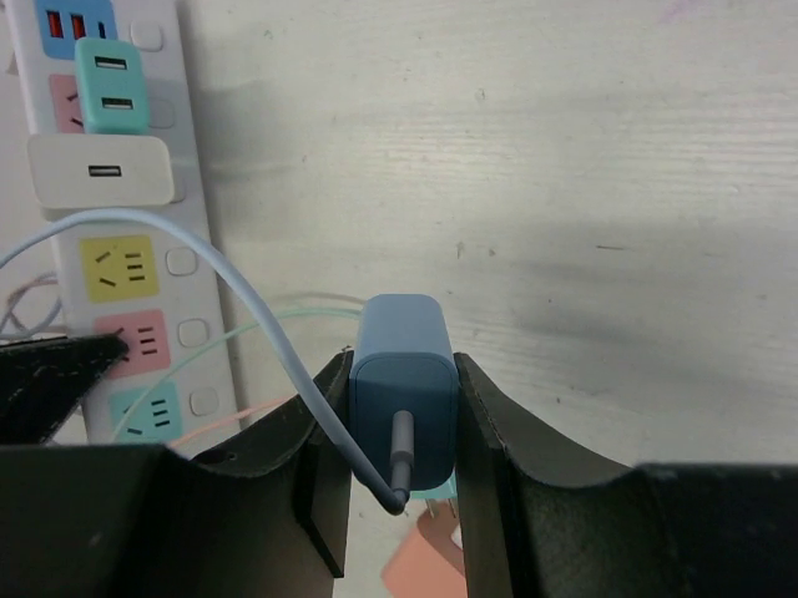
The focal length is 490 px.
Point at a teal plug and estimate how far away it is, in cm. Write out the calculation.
Position in the image: (109, 74)
Opposite edges: (109, 40), (115, 133)
Size in pixels = sqrt((115 - 109)^2 + (133 - 40)^2) = 93 px
Real size ≈ 4.5 cm
Distance = focal length * real size / size in pixels = 490 * 4.5 / 93 = 23.7 cm
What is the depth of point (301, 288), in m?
0.272
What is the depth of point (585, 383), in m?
0.199
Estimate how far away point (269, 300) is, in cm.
28.7
